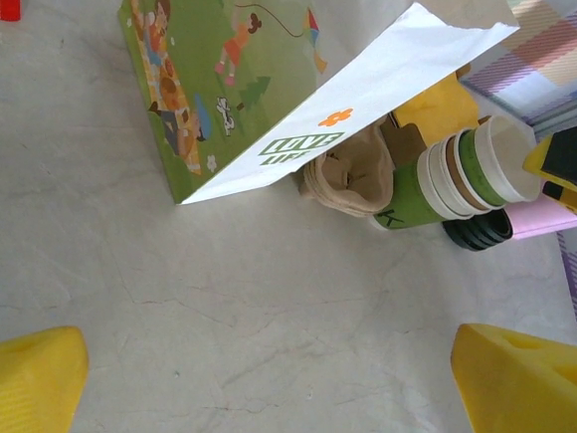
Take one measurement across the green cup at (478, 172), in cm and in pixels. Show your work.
True span ≈ 7.4 cm
Edge pixels: (462, 135), (492, 205)
Span in the image = sqrt((492 - 462)^2 + (205 - 135)^2) = 76 px
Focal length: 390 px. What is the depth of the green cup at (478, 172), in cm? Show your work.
Depth = focal length * true span / span in the image = 390 * 7.4 / 76 = 38.0 cm
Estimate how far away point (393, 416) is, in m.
0.420
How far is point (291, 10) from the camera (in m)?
0.204
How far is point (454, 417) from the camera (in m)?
0.466
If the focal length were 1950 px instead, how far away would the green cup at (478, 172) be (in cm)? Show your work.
Depth = focal length * true span / span in the image = 1950 * 7.4 / 76 = 189.9 cm
